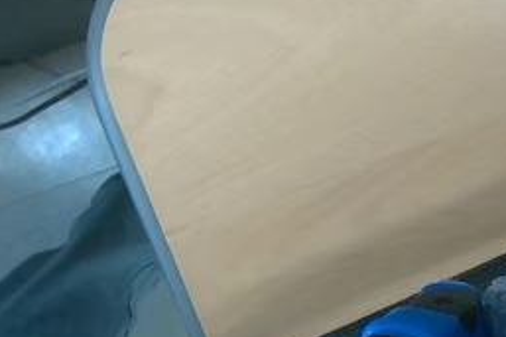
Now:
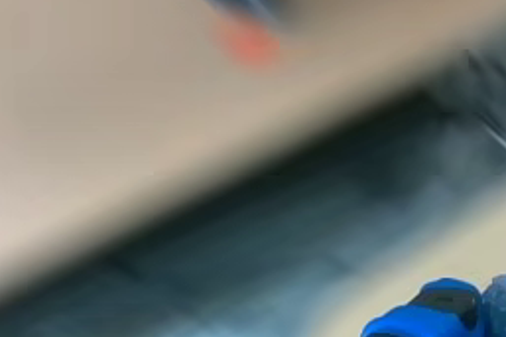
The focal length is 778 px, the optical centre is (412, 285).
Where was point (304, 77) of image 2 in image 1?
out of view
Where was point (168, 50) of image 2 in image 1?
out of view
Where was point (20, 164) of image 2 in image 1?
out of view
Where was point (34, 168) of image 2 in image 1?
out of view
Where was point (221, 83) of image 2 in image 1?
out of view
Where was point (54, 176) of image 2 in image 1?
out of view
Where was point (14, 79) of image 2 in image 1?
out of view
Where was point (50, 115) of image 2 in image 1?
out of view
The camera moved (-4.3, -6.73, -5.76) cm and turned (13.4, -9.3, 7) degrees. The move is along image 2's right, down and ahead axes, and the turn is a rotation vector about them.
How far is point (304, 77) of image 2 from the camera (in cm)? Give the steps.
Same point in image 1: out of view, so can't triangulate
Estimated depth: about 37.6 cm
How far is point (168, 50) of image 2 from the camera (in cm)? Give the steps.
Same point in image 1: out of view, so can't triangulate
Estimated depth: about 37.8 cm
